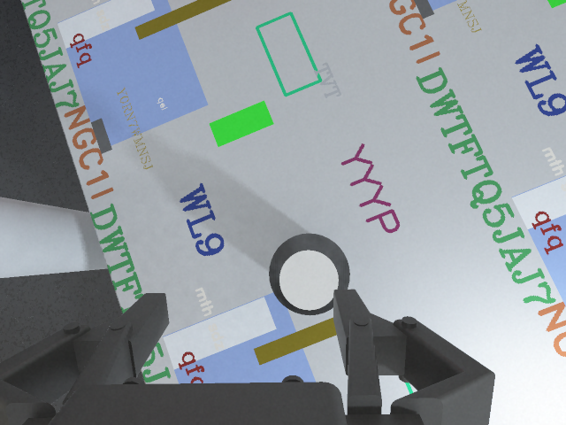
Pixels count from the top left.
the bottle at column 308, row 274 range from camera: 17.8cm
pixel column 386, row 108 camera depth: 34.3cm
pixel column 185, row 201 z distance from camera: 34.9cm
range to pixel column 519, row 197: 32.4cm
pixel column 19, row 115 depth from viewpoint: 107.9cm
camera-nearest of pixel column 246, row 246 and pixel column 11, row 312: pixel column 246, row 246
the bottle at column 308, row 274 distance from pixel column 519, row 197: 25.7cm
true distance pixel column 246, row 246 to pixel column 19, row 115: 112.2cm
